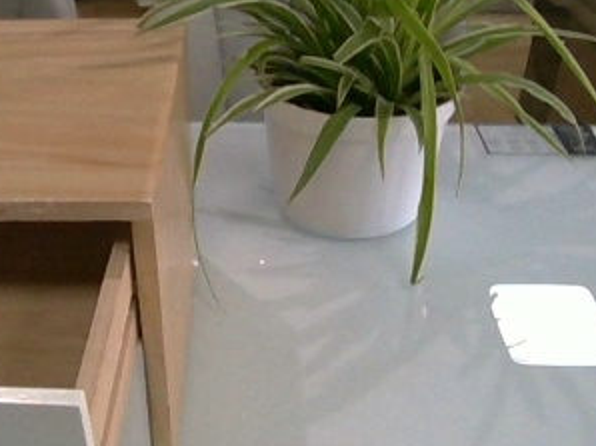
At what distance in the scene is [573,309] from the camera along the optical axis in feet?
2.254

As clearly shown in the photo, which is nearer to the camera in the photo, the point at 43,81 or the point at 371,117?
the point at 43,81

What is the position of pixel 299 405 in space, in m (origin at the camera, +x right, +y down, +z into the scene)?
(0.000, 0.131, 0.573)

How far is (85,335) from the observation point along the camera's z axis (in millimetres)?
422

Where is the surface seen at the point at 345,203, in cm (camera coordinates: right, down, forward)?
(4.0, -1.8, 71.1)

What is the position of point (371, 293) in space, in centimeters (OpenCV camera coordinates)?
(6.1, 6.0, 69.0)

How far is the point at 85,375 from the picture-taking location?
0.323 meters

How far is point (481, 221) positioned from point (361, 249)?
0.437 ft

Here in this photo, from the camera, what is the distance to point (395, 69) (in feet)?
2.132

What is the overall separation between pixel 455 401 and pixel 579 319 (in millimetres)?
154

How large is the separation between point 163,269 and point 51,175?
0.077m

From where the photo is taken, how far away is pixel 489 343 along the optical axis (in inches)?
25.33

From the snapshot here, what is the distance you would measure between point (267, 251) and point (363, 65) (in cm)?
19.2

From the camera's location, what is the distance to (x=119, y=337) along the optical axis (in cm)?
37.1

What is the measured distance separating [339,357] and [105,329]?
0.299 m

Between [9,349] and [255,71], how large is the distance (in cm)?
37.0

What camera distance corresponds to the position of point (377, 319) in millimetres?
662

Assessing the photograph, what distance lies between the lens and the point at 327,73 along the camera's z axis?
2.144 feet

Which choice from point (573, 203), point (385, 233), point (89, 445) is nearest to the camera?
point (89, 445)

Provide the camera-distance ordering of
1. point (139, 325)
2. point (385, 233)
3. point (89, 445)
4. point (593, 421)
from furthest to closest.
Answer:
point (385, 233) → point (593, 421) → point (139, 325) → point (89, 445)

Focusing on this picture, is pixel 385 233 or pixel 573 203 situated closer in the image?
pixel 385 233

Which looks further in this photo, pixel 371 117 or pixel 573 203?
pixel 573 203

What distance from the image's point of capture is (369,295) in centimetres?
68.7
